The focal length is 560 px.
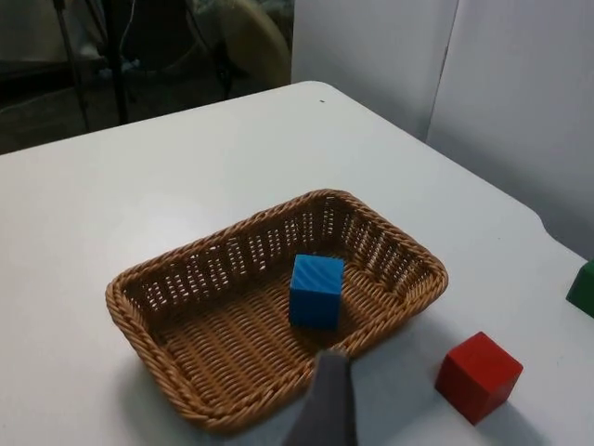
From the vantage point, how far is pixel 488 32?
0.787m

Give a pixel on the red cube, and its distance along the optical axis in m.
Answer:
[478,375], 0.488 m

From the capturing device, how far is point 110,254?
25.40 inches

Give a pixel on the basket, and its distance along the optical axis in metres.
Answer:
(119,302), 0.503 metres

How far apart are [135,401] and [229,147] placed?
17.54 inches

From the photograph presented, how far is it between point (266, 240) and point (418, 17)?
487 mm

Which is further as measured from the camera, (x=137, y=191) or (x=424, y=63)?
(x=424, y=63)

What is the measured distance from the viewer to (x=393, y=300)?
0.602 meters

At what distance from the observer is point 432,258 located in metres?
0.576

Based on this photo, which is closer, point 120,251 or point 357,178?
point 120,251

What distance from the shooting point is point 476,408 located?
0.495m

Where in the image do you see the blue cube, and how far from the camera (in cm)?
[316, 290], 53.2 cm

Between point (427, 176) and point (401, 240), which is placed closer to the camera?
point (401, 240)

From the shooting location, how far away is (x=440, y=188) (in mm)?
800

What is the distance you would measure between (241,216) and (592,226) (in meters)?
0.462

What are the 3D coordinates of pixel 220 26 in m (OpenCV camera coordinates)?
(-0.272, -0.767, 2.053)

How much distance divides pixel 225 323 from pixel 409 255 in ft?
0.661

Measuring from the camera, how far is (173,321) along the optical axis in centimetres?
56.4

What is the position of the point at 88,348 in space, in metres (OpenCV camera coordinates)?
(-0.197, 0.104, 0.542)

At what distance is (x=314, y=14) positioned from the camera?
1.099 metres
